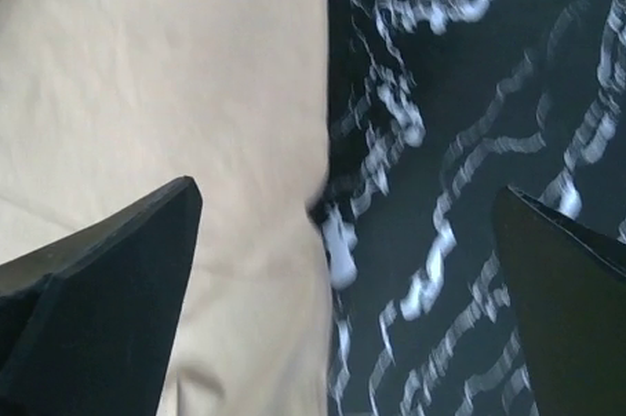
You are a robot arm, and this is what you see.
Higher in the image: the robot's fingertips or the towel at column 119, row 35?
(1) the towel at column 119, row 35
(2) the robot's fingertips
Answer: 1
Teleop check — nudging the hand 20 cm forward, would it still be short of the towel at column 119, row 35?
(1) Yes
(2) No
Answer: 2
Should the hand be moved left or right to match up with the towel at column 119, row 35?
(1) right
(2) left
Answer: 2
